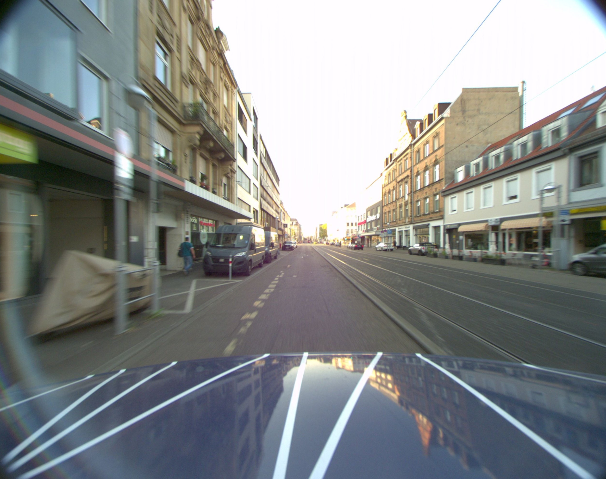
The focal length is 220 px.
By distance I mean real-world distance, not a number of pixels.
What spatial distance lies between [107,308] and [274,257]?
581 inches

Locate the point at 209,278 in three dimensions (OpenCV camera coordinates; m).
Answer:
(-4.46, 1.76, 9.97)

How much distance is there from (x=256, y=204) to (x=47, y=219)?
72.0 feet

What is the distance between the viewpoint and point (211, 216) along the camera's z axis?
15.0 meters

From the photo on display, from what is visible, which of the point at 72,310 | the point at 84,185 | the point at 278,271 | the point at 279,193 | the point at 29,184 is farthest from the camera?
the point at 279,193

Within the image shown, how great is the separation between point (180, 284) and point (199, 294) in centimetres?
211

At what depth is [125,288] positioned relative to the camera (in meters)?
3.89

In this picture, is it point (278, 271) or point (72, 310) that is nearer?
point (72, 310)

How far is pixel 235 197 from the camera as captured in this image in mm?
20494

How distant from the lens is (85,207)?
26.7 ft

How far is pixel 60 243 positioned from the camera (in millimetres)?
8229

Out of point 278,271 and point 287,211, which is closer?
point 278,271

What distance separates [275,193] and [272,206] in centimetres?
608

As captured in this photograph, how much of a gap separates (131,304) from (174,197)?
28.6ft

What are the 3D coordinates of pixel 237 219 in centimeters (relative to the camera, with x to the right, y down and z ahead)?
(-623, -179, 1964)

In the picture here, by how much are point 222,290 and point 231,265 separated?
1.69 metres

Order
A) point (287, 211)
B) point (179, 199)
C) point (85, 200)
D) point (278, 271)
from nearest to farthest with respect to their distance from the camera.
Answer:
1. point (85, 200)
2. point (179, 199)
3. point (278, 271)
4. point (287, 211)

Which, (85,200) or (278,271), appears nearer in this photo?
(85,200)

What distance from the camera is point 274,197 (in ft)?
145

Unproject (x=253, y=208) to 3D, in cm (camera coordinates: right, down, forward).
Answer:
(-679, -402, 2816)

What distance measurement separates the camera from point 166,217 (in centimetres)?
1066

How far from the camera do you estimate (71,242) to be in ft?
27.2

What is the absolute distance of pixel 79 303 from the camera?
11.3ft
